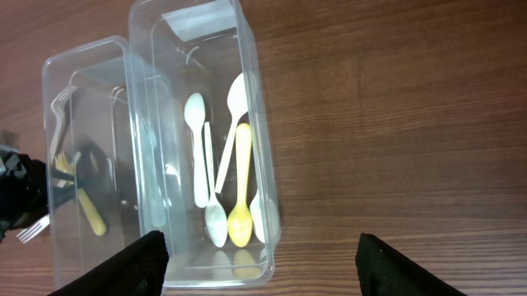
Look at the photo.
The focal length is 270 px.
Input: What forward distance along the approach axis separates the fingertips from the yellow spoon at [240, 220]? Answer in cm. Answer in a sentence.
Output: Along the tool axis, the yellow spoon at [240, 220] sits beyond the tool tip by 19.9 cm.
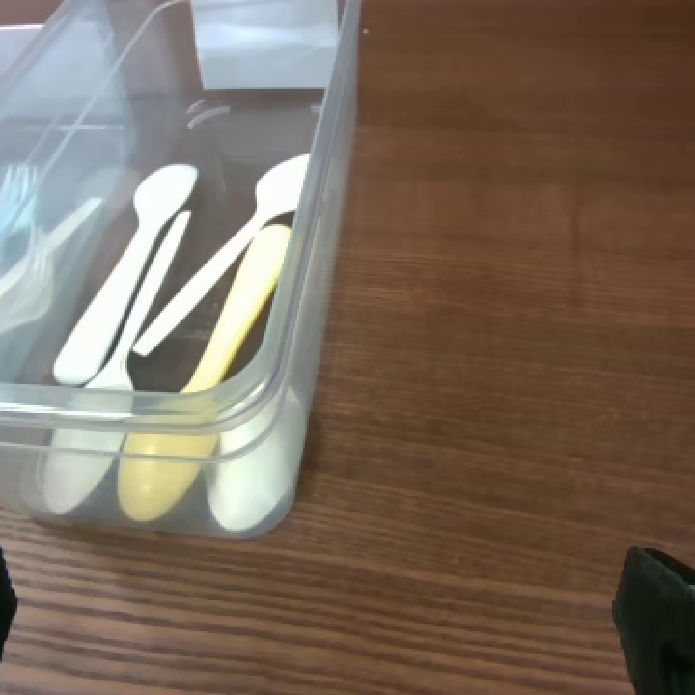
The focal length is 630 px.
Input: What forward distance along the approach axis separates the fingertips from the white spoon at [166, 190]? Answer in cm. Answer in a sentence.
Output: Along the tool axis, the white spoon at [166, 190] sits beyond the tool tip by 28.1 cm.
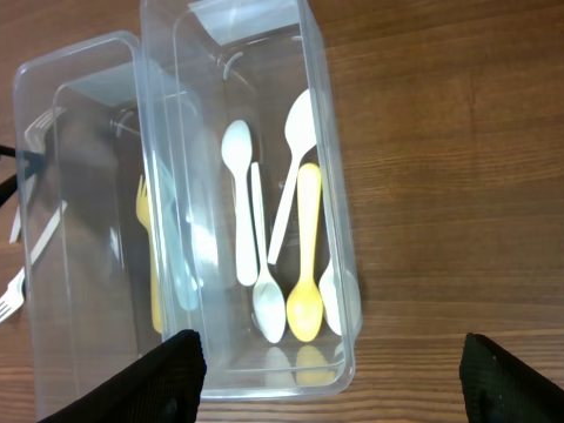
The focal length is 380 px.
Input: What forward distance along the approach axis separates the fingertips from the outermost spoon at [268, 294]? Answer in cm. Answer in a sentence.
Output: Along the tool axis, the outermost spoon at [268, 294] sits beyond the tool tip by 21.6 cm.
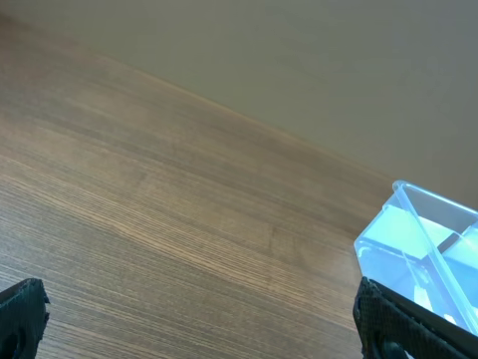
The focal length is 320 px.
Input: What forward distance along the approach axis separates the fingertips from the container at [434, 249]? Answer in cm. Answer in a sentence.
Output: Along the tool axis, the container at [434, 249] sits beyond the tool tip by 15.1 cm.
